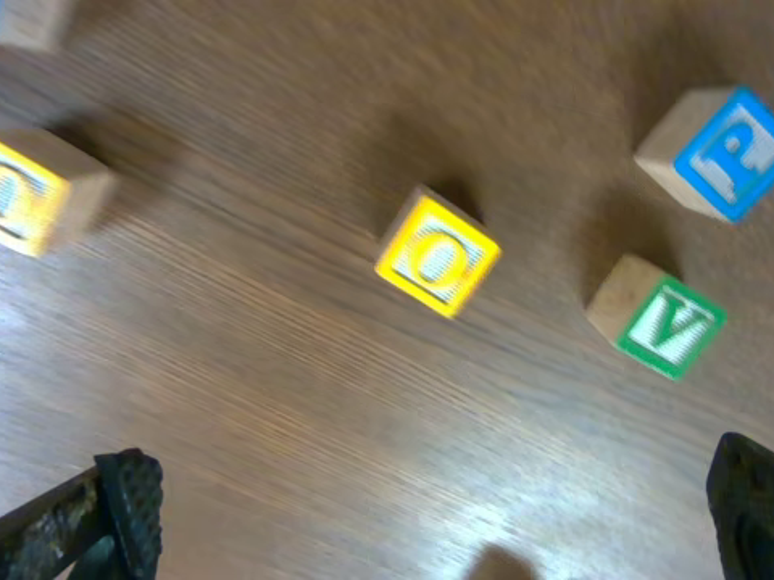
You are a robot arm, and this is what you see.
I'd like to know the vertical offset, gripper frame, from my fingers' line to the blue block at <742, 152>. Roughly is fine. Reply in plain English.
Approximately 39 millimeters up.

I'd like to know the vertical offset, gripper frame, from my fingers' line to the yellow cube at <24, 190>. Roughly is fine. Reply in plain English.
Approximately 29 millimeters up.

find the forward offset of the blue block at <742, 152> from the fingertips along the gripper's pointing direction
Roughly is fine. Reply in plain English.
Approximately 96 millimeters.

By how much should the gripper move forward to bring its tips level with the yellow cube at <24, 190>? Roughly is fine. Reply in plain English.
88 millimeters ahead.

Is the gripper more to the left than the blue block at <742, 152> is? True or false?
true

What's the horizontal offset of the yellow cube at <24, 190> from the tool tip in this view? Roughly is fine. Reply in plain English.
Should be 122 millimeters to the left.

